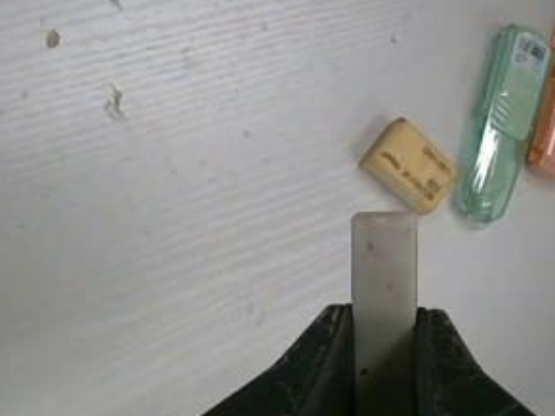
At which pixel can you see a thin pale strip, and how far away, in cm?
384,273, 13.6 cm
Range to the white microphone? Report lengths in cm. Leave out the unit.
white microphone not found
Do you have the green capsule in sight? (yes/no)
yes
